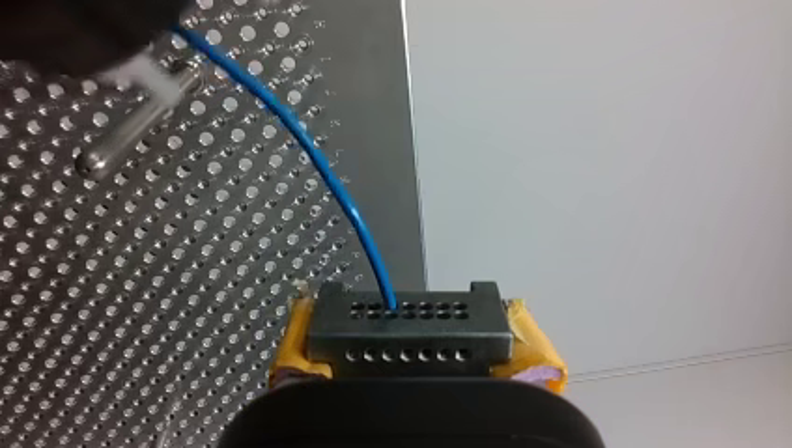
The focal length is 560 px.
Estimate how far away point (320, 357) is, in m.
0.12
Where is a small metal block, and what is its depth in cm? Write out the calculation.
Position in the image: (443, 336)
Edges: (308, 331), (508, 328)
Size in the image = sqrt((508 - 308)^2 + (331 - 328)^2) = 200 px
Actual size: about 4.4 cm
Distance = focal length * actual size / size in the image = 560 * 4.4 / 200 = 12.3 cm
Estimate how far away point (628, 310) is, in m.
1.29
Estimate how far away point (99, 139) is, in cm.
21.7
